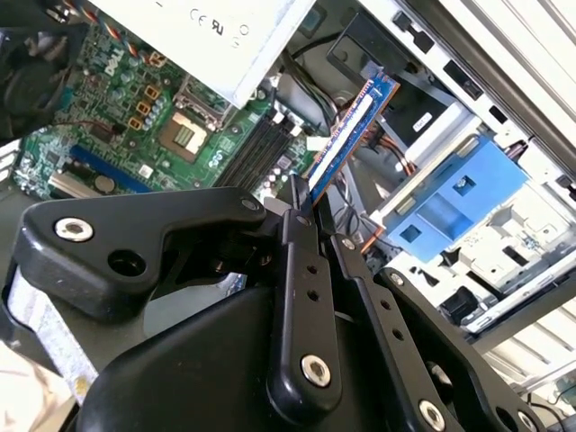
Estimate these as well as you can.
> The surface at (205, 337) and the surface at (505, 143): which one is nearer to the camera? Answer in a sentence.
Of the two, the surface at (205, 337) and the surface at (505, 143), the one nearest the camera is the surface at (205, 337).
> How distant is the surface at (505, 143) from the surface at (357, 83)? Answer in a sentence.
The straight-line distance between the surface at (357, 83) and the surface at (505, 143) is 9.2 cm.
> How far back from the lens is the surface at (77, 161)? Answer in a sentence.
Measured from the camera, the surface at (77, 161) is 36.7 cm away.
